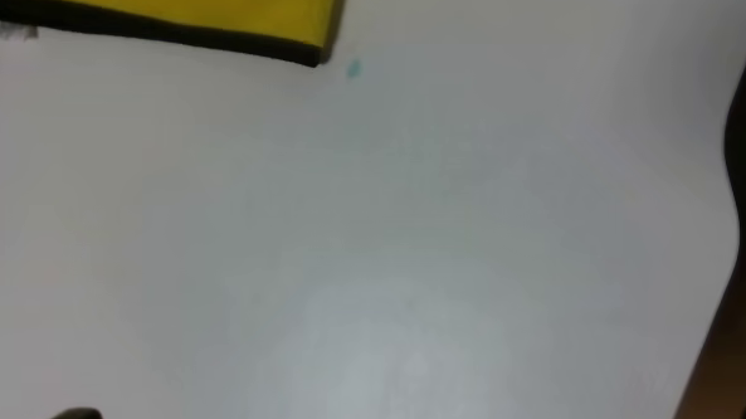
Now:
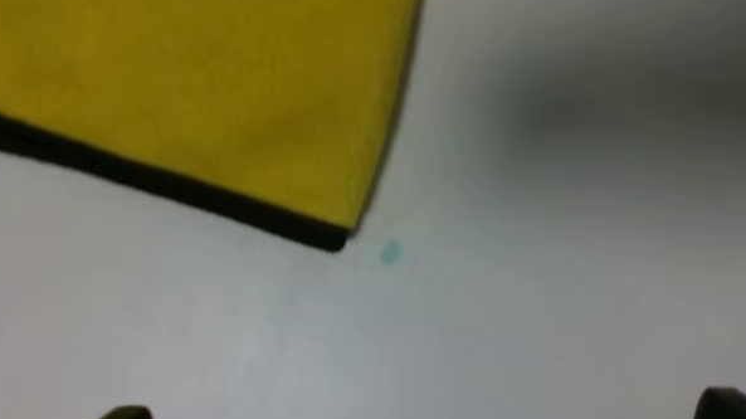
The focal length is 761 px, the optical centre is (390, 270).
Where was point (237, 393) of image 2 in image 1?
[250, 239]
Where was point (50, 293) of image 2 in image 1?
[131, 181]
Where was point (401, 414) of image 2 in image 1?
[358, 243]
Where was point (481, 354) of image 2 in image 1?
[408, 193]
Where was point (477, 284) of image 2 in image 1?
[402, 144]
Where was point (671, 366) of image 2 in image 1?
[538, 186]
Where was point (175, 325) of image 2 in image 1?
[208, 196]
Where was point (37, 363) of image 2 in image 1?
[124, 229]
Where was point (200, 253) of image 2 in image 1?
[221, 144]
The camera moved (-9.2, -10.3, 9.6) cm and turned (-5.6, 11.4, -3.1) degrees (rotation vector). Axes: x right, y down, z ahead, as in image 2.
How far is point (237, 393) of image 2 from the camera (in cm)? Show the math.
Same point in image 1: (250, 239)
Lens distortion: small
Without the rotation = (250, 239) rotated by (5.6, -11.4, 3.1) degrees = (87, 147)
Shift in y = 147 - 393 = -246 px
Pixels from centre = 147 - 270 = -123 px
Depth = (focal length * move down - pixels from centre * move ahead) / shift = (761 * (-10.3) - (-123) * 9.6) / (-246) = (-7838.3 - (-1180.8)) / (-246) = -6657.5 / (-246) = 27.1 cm
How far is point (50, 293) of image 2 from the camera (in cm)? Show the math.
Same point in image 1: (131, 181)
Lens distortion: small
Without the rotation = (131, 181) rotated by (5.6, -11.4, 3.1) degrees = (-52, 72)
Shift in y = 72 - 293 = -221 px
Pixels from centre = 72 - 270 = -198 px
Depth = (focal length * move down - pixels from centre * move ahead) / shift = (761 * (-10.3) - (-198) * 9.6) / (-221) = (-7838.3 - (-1900.8)) / (-221) = -5937.5 / (-221) = 26.9 cm
